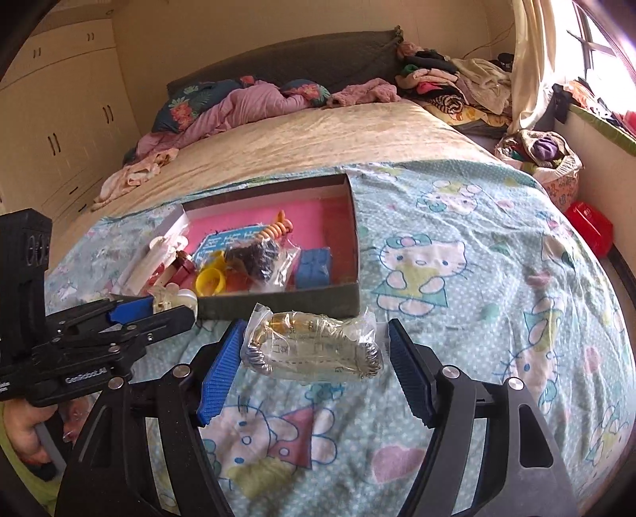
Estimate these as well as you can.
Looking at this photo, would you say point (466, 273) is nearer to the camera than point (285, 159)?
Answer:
yes
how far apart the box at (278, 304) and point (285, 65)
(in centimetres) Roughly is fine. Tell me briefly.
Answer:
About 204 cm.
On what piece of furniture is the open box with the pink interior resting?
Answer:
Bed
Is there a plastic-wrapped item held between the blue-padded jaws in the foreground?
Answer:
Yes, a clear plastic package is held between the jaws.
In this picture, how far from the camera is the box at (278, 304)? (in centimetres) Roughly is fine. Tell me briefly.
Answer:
Maybe 19 cm.
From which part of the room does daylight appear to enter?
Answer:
Daylight appears to enter through the window at the upper right.
